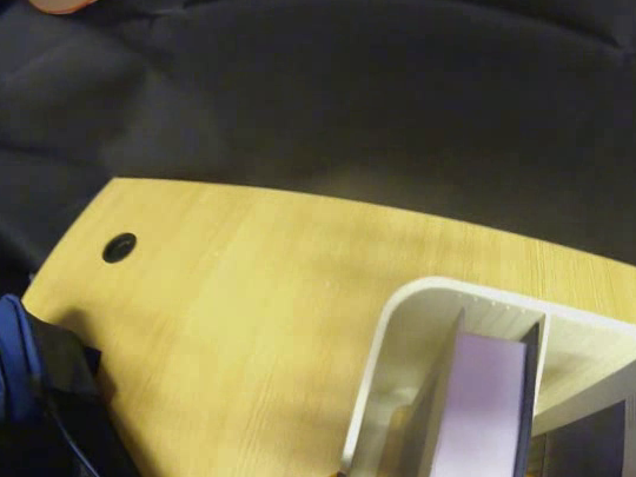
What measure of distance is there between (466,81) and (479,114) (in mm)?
40

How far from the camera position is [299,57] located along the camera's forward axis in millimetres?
283

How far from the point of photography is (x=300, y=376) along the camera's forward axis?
0.332m

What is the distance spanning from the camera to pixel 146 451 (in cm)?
29.2

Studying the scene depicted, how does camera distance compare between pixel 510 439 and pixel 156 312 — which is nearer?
pixel 510 439

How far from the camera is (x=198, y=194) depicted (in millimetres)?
518

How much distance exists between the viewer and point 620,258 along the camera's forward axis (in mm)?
371

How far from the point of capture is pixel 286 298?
0.393 meters

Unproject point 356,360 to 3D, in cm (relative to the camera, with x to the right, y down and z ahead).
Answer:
(3.4, 13.0, 33.6)

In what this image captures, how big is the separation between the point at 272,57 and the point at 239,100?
0.074m

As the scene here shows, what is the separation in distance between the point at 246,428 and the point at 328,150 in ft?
1.058

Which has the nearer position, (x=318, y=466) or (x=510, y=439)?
(x=510, y=439)

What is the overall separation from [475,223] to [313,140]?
0.224m

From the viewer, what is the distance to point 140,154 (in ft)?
1.569

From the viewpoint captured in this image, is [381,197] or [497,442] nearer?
[497,442]

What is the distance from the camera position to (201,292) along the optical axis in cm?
41.2

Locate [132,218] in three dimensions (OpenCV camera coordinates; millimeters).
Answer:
(-279, -49, 514)

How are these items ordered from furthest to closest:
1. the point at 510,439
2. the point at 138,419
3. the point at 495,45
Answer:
the point at 138,419, the point at 495,45, the point at 510,439

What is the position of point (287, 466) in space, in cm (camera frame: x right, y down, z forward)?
(-3.8, 22.1, 27.4)

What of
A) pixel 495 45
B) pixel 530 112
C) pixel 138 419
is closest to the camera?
pixel 495 45

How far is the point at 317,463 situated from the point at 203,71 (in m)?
0.417

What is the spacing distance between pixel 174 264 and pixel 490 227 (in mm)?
393

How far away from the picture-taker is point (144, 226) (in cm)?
49.7
